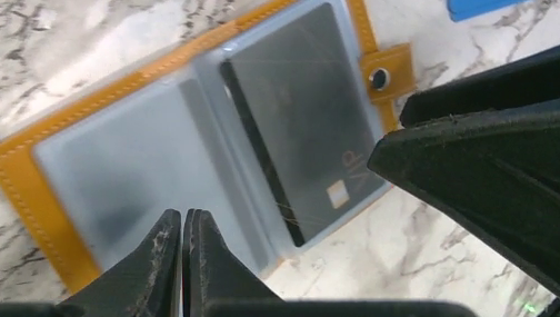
distance camera to the surface at (383,165) = 7 inches
the surface at (173,176)-the surface at (33,126) closer to camera = the surface at (33,126)
the surface at (35,251) z-depth = 6 inches
nearer to lens (the surface at (90,86) / the surface at (408,257)) = the surface at (90,86)
range to the surface at (189,60) = 7 inches
point-to-point distance the surface at (408,257)–the surface at (189,60) = 6 inches
distance between the surface at (383,165) and the surface at (35,251) = 5 inches
